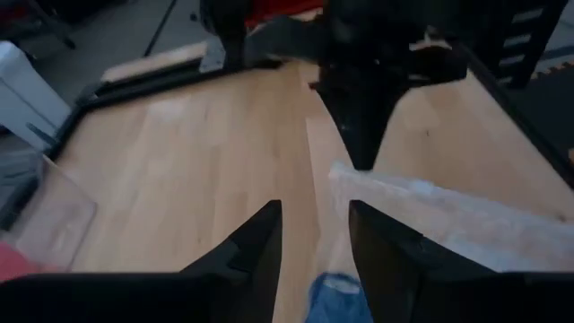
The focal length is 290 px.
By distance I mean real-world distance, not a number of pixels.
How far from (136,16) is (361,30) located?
4.21 metres

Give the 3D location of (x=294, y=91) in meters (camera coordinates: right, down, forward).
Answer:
(0.009, -0.123, 0.490)

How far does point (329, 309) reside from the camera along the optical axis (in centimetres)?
26.2

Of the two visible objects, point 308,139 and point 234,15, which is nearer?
point 308,139

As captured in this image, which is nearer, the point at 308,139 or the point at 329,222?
the point at 329,222

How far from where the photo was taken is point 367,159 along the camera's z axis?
22.6cm

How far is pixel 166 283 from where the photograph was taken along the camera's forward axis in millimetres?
35

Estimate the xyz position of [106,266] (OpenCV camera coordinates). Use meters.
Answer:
(-0.226, 0.127, 0.356)

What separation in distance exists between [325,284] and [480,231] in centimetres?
15.6

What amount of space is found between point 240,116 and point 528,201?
1.285ft

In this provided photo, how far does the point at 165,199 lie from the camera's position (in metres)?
0.40

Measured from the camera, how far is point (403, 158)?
1.154 feet

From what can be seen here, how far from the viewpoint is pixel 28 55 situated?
3530mm

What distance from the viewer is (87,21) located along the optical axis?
3.89 meters

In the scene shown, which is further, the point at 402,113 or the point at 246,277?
the point at 402,113

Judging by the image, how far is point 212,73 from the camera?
57.1 cm

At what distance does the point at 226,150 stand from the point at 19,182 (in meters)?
0.36

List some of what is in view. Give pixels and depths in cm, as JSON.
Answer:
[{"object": "bag", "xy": [448, 220], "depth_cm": 28.6}]
